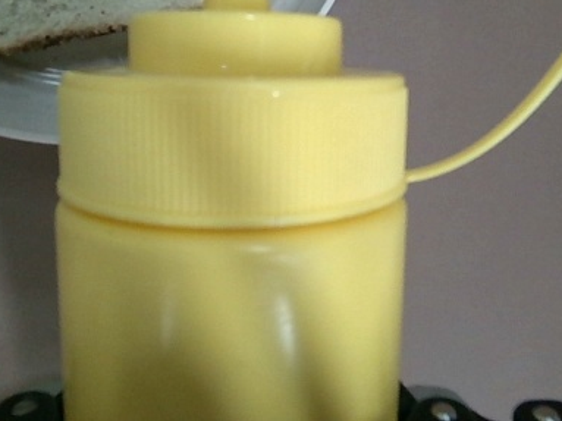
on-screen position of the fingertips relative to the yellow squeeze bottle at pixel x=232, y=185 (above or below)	below
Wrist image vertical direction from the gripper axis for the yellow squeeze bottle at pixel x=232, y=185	up
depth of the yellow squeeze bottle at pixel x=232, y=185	7 centimeters
